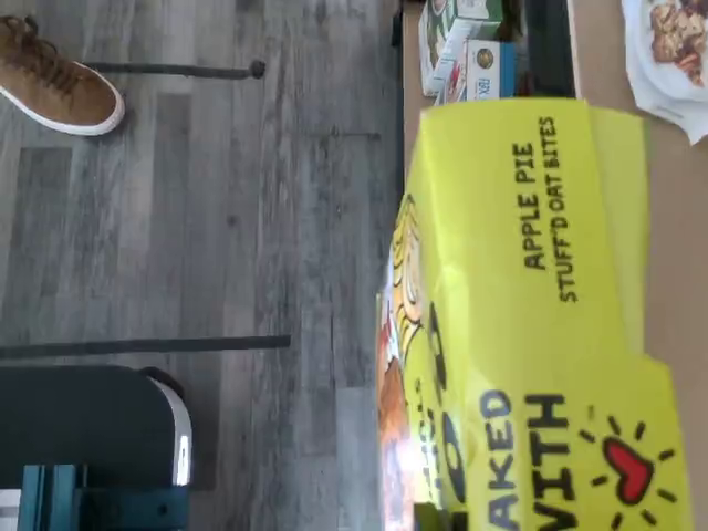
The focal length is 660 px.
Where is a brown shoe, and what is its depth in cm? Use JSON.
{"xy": [60, 93], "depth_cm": 104.6}
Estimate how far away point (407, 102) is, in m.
1.069
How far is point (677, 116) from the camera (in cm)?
33.0
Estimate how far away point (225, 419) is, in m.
0.987
